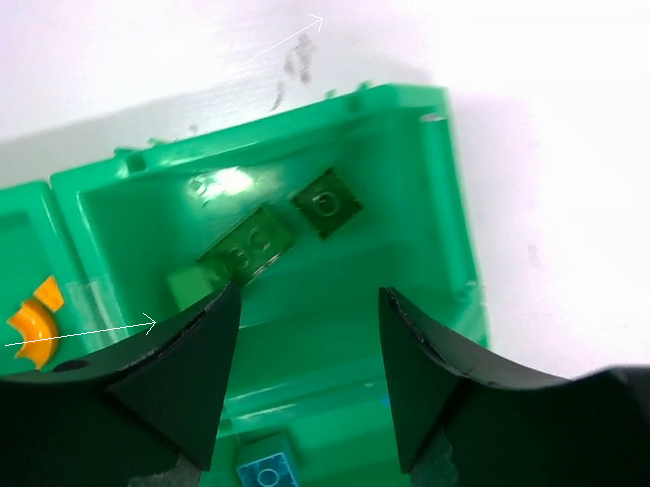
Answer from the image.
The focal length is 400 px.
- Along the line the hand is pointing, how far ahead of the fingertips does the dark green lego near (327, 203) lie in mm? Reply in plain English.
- Around 75 millimetres forward.
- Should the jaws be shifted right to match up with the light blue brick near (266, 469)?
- no
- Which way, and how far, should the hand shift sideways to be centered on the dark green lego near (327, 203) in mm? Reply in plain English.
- I'd say 7 millimetres to the right.
